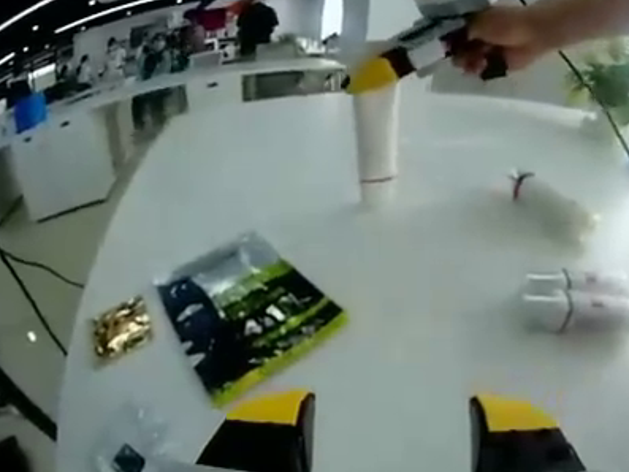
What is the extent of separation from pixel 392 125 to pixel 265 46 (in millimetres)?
3254

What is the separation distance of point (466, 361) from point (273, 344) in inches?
5.39

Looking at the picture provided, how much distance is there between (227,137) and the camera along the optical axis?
68.6cm

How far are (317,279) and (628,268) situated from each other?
349 mm

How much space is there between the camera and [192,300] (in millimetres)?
275

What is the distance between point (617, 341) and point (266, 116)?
0.847 meters

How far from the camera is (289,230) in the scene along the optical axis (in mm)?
357

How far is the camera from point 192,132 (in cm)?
74.9

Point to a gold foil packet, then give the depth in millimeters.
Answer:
(122, 327), 252 millimeters

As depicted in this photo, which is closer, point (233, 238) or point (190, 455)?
point (190, 455)

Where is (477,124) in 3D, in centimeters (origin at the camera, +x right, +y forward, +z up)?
(41.0, 76.2, 29.7)

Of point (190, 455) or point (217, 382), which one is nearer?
point (190, 455)

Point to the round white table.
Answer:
(412,338)

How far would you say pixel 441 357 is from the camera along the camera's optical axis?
0.209m

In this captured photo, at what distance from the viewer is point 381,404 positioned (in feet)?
0.608

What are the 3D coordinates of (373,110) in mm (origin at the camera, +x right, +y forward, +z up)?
(54, 316, 126)

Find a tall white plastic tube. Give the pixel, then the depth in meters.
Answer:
[377, 141], 0.338 meters

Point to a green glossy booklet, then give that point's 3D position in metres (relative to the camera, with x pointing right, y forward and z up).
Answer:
(252, 312), at (-0.050, 0.259, -0.059)

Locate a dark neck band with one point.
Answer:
(517, 186)

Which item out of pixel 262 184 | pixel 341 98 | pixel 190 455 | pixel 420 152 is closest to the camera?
pixel 190 455

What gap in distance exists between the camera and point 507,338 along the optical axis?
21.3cm

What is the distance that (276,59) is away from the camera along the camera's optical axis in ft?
9.561
